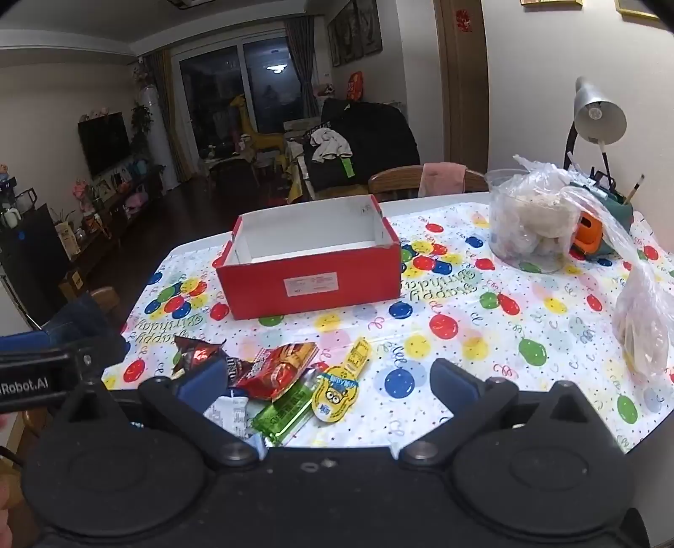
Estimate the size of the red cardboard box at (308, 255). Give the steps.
Actual size ≈ 27.4 cm
Edge pixels: (216, 269), (399, 243)
Size in pixels = sqrt((399 - 216)^2 + (269 - 243)^2) = 185 px
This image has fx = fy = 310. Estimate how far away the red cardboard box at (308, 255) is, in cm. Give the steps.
Distance = focal length * actual size / size in pixels = 310 * 27.4 / 185 = 45.9 cm
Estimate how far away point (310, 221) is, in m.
0.64
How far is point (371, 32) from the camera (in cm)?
207.3
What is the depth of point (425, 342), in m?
0.42
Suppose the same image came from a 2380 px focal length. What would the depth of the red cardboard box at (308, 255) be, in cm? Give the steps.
Distance = focal length * actual size / size in pixels = 2380 * 27.4 / 185 = 352.5 cm
